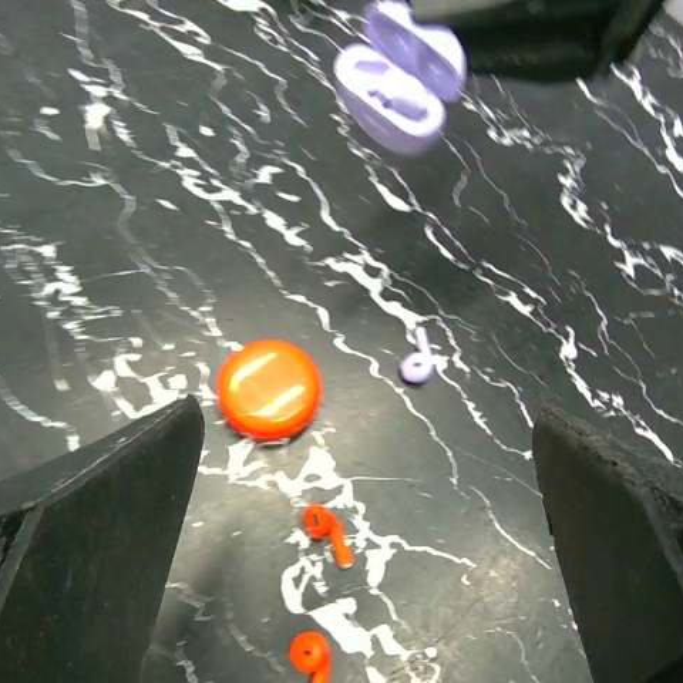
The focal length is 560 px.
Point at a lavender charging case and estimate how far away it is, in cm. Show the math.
Location: (399, 78)
Opposite edges: (368, 132), (429, 28)
Size in pixels = √((429 - 368)² + (132 - 28)²) = 121 px
True size ≈ 4.5 cm
Distance from the camera = focal length × true size / size in pixels = 560 × 4.5 / 121 = 20.8 cm
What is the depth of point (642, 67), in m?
0.447
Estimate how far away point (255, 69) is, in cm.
36.9
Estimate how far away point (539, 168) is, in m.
0.380
